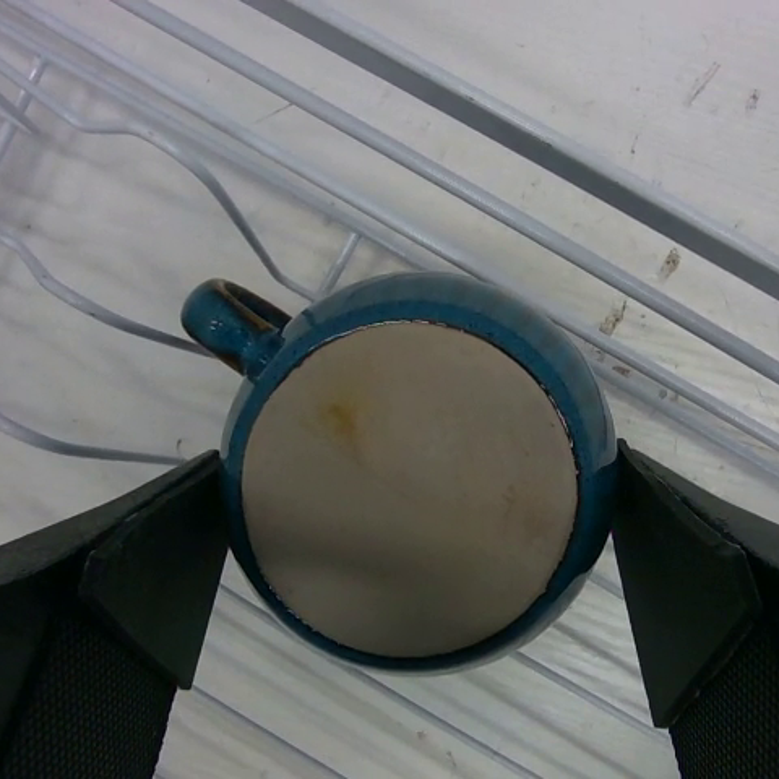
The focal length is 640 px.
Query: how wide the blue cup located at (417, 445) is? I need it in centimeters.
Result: About 7.6 centimeters.
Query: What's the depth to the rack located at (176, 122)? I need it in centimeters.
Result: Estimated at 20.7 centimeters.
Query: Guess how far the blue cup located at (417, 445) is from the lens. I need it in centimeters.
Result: It's roughly 11.7 centimeters from the lens.
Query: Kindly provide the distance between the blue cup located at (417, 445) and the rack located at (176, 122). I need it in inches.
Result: Somewhere around 6.2 inches.
